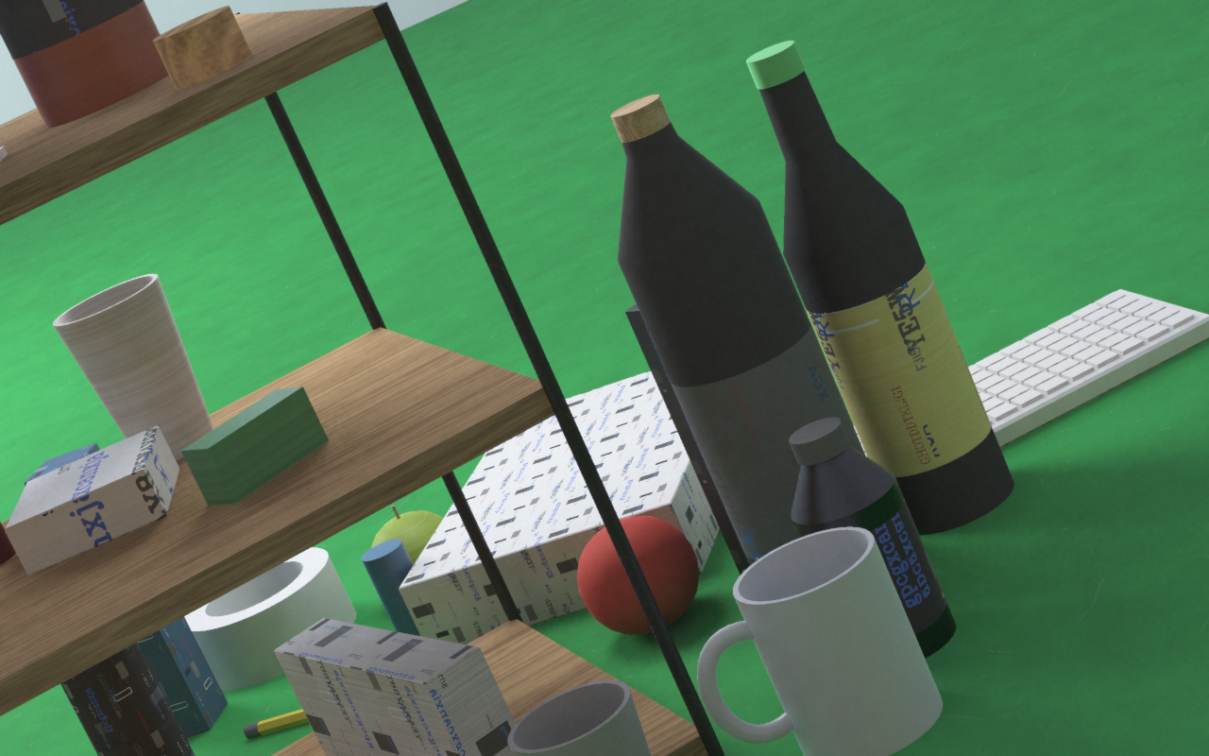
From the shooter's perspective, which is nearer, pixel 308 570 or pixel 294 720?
pixel 294 720

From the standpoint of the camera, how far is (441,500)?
2.019 metres

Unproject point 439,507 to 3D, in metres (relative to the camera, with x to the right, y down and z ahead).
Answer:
(-0.127, 0.100, 2.003)

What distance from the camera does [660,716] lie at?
4.671 ft

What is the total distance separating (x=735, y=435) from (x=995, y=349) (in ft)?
1.306

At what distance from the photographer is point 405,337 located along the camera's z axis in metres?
1.550

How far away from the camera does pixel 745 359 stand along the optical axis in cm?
145.5

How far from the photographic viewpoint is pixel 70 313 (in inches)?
59.62

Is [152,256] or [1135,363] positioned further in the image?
[152,256]

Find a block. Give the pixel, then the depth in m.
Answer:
(255, 446), 1.370 m

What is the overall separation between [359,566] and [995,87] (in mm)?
917

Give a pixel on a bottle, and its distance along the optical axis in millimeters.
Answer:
[878, 314], 1504 millimeters

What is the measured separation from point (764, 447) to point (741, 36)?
195.7 cm

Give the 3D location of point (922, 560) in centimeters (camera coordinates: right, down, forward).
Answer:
(17.1, 9.8, 139.2)

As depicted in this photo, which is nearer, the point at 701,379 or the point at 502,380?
the point at 502,380

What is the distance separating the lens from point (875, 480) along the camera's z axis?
1377 millimetres

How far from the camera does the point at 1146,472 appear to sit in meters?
1.503

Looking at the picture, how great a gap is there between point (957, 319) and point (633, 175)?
20.41 inches

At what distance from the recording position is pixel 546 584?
167.0 cm
